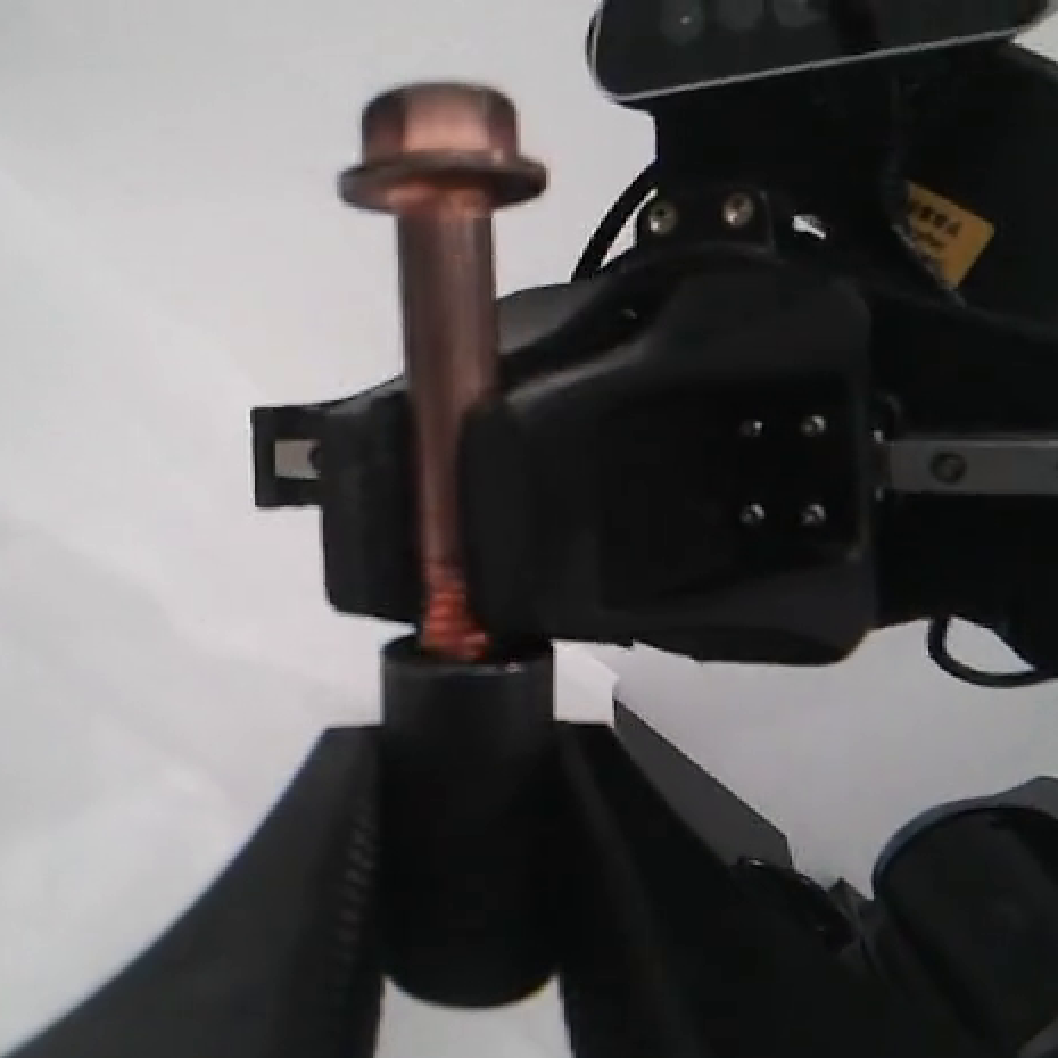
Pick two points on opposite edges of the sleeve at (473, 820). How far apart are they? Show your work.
Actual size ≈ 3.1 cm
Edges: (469, 1006), (478, 663)
Size in pixels = √((478 - 469)² + (1006 - 663)²) = 343 px
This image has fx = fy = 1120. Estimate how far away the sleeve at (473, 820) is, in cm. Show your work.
Depth = focal length × actual size / size in pixels = 1120 × 3.1 / 343 = 10.1 cm
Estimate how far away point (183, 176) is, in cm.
67.9
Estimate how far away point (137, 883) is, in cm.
33.6
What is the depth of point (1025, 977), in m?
0.38
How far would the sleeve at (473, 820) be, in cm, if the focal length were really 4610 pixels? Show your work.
Depth = focal length × actual size / size in pixels = 4610 × 3.1 / 343 = 41.7 cm
